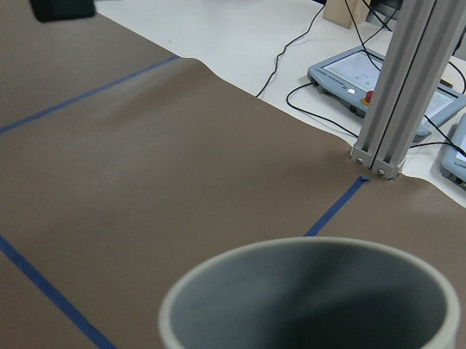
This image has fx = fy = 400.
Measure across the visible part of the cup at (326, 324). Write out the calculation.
Real size: about 8.4 cm
Opposite edges: (159, 324), (457, 324)
Size in the image = 457 - 159 = 298 px
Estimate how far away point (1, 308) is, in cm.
35.6
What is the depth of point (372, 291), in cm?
14.4
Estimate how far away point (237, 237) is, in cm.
44.4
